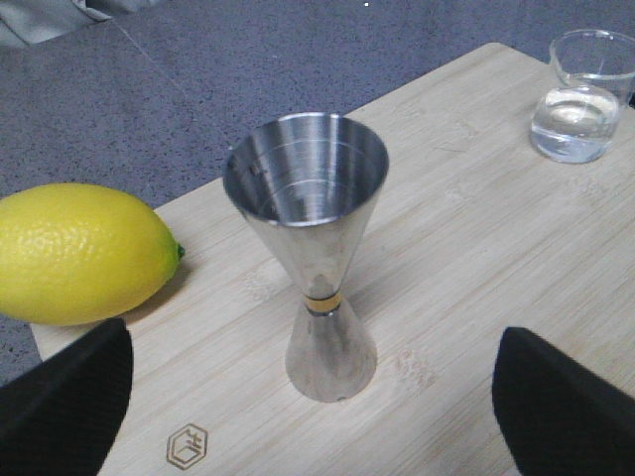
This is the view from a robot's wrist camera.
**Question:** Going by depth from the camera, is the jigger at (313, 228) the nearer one relative to the spot at pixel (350, 389)?
[A] No
[B] Yes
**Answer:** [B]

**Question:** i need the depth for the spot at pixel (279, 279)
[A] 6 in
[B] 3 in
[C] 17 in
[D] 10 in
**Answer:** [D]

**Question:** How much distance separates the camera from the spot at pixel (254, 292)?
[A] 2 in
[B] 5 in
[C] 10 in
[D] 1 in
**Answer:** [C]

**Question:** How far is the spot at pixel (460, 19) from where the picture was taken?
[A] 9 in
[B] 18 in
**Answer:** [B]

**Question:** Work out how far the spot at pixel (160, 245) is from the jigger at (313, 228).
[A] 2 in
[B] 5 in
[C] 3 in
**Answer:** [B]

**Question:** How far does the spot at pixel (352, 60) sit from the spot at pixel (279, 279)?
[A] 10 in
[B] 3 in
[C] 5 in
[D] 19 in
**Answer:** [A]

**Question:** By what amount is the spot at pixel (352, 60) deeper than the spot at pixel (340, 192)?
[A] 6 in
[B] 11 in
**Answer:** [B]

